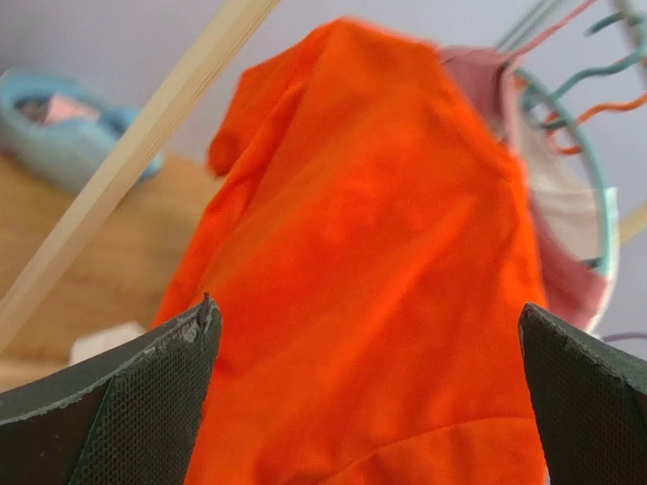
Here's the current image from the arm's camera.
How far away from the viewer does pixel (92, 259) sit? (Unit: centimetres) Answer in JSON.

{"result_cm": 63.0}

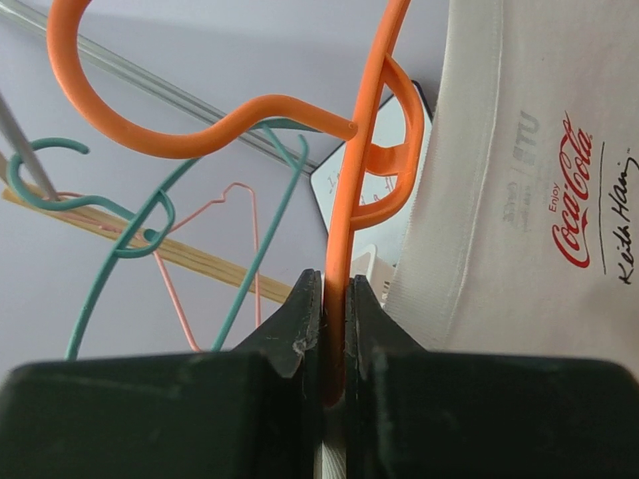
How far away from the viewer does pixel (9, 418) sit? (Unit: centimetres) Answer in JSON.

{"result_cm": 3.3}

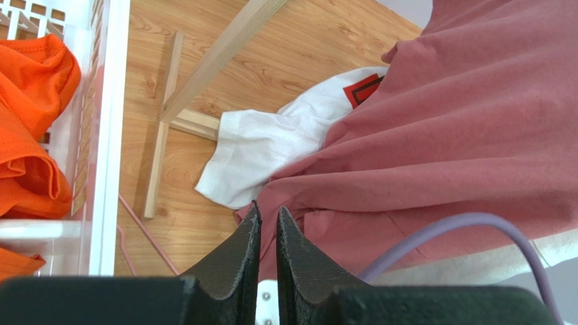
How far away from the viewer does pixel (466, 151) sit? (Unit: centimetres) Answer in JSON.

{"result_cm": 36.0}

